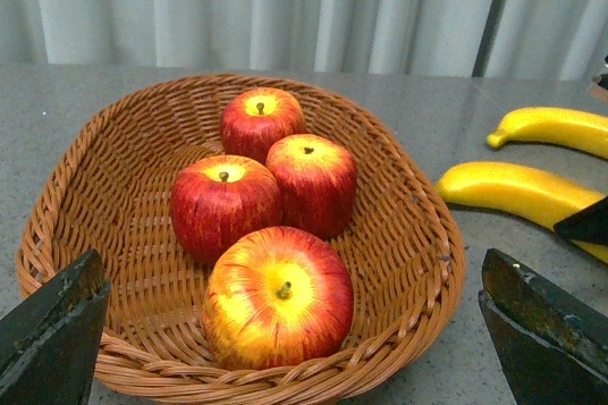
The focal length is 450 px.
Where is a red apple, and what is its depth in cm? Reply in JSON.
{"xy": [263, 115], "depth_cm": 35.3}
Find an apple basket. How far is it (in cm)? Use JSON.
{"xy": [102, 202], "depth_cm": 31.9}
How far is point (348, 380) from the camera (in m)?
0.166
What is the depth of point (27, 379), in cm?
7.0
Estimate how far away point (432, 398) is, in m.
0.232
